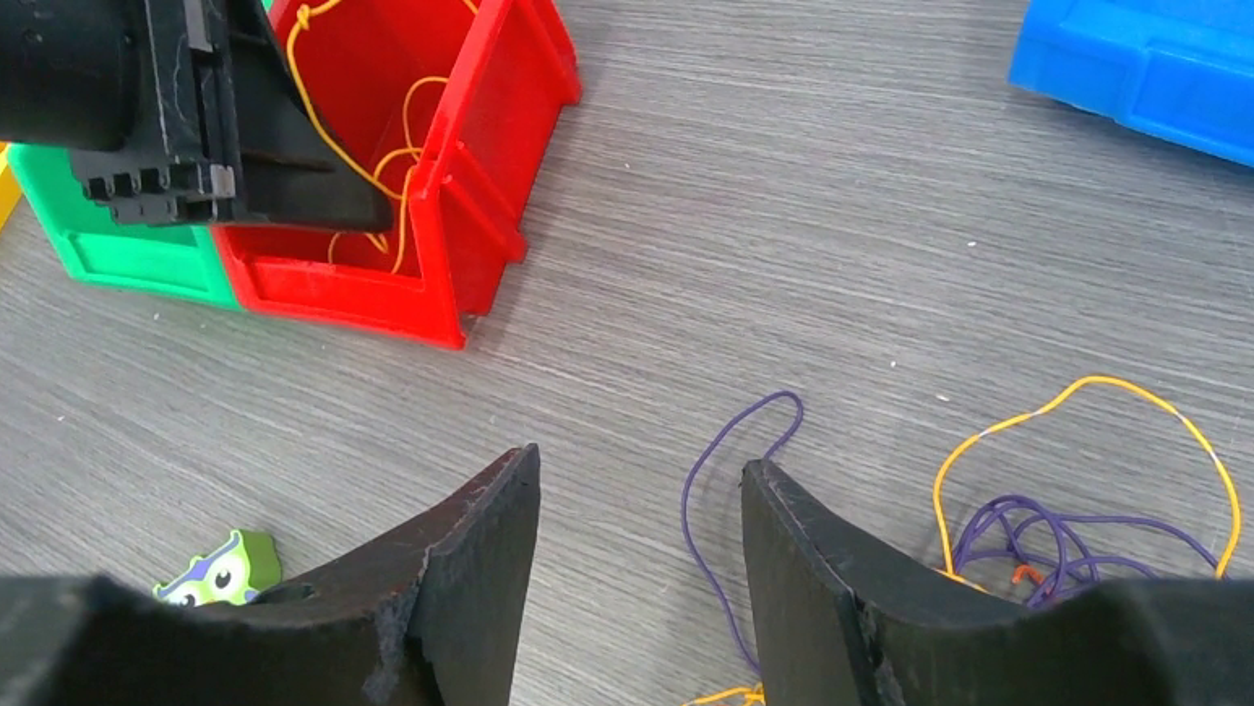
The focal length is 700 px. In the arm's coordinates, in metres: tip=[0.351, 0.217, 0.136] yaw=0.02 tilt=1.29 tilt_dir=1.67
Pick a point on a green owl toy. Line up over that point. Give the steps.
Green owl toy: pixel (234, 575)
Spot straight below the gripper: (733, 561)
Error right in the picture ≈ -0.205 m
Error up in the picture ≈ -0.001 m
Picture right, in the arm's axes = (cos(yaw), sin(yaw)) = (cos(0.02), sin(0.02)) = (1.000, 0.020)
Picture up, in the arm's axes = (-sin(yaw), cos(yaw)) = (-0.020, 1.000)
Move = error right × picture right + error up × picture up = -0.205 × (1.000, 0.020) + (-0.001) × (-0.020, 1.000) = (-0.205, -0.005) m
Goal = tip + move = (0.351, 0.217) + (-0.205, -0.005) = (0.146, 0.212) m
Distance to move = √((-0.205)² + (-0.005)²) = 0.205 m
Already lined up (within 0.02 m)? 0.205 ≥ 0.02, so no
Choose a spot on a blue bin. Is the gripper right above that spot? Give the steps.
Blue bin: pixel (1207, 72)
Spot straight below the gripper: (733, 561)
Error right in the picture ≈ 0.165 m
Error up in the picture ≈ 0.135 m
Picture right, in the arm's axes = (cos(yaw), sin(yaw)) = (cos(0.02), sin(0.02)) = (1.000, 0.020)
Picture up, in the arm's axes = (-sin(yaw), cos(yaw)) = (-0.020, 1.000)
Move = error right × picture right + error up × picture up = 0.165 × (1.000, 0.020) + 0.135 × (-0.020, 1.000) = (0.162, 0.138) m
Goal = tip + move = (0.351, 0.217) + (0.162, 0.138) = (0.513, 0.355) m
Distance to move = √(0.162² + 0.138²) = 0.213 m
Lined up (within 0.02 m)? 0.213 ≥ 0.02, so no
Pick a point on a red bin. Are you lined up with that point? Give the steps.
Red bin: pixel (305, 275)
Spot straight below the gripper: (733, 561)
Error right in the picture ≈ -0.171 m
Error up in the picture ≈ 0.119 m
Picture right, in the arm's axes = (cos(yaw), sin(yaw)) = (cos(0.02), sin(0.02)) = (1.000, 0.020)
Picture up, in the arm's axes = (-sin(yaw), cos(yaw)) = (-0.020, 1.000)
Move = error right × picture right + error up × picture up = -0.171 × (1.000, 0.020) + 0.119 × (-0.020, 1.000) = (-0.173, 0.116) m
Goal = tip + move = (0.351, 0.217) + (-0.173, 0.116) = (0.178, 0.333) m
Distance to move = √((-0.173)² + 0.116²) = 0.208 m
Lined up (within 0.02 m)? 0.208 ≥ 0.02, so no
